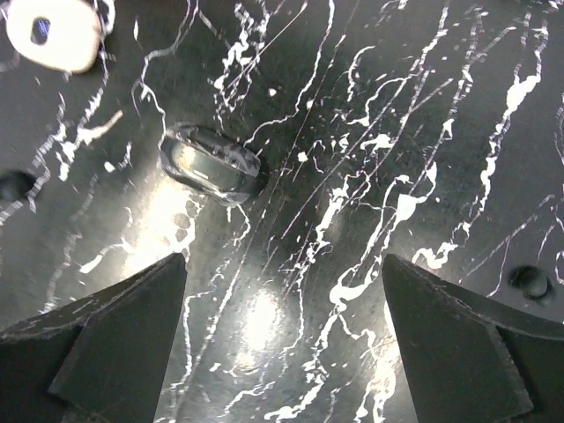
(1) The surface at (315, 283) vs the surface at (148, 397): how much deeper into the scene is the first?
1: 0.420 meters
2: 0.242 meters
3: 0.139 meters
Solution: 3: 0.139 meters
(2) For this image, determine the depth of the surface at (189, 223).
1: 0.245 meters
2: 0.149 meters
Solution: 1: 0.245 meters
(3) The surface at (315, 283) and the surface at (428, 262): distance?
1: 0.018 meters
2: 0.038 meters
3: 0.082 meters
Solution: 3: 0.082 meters
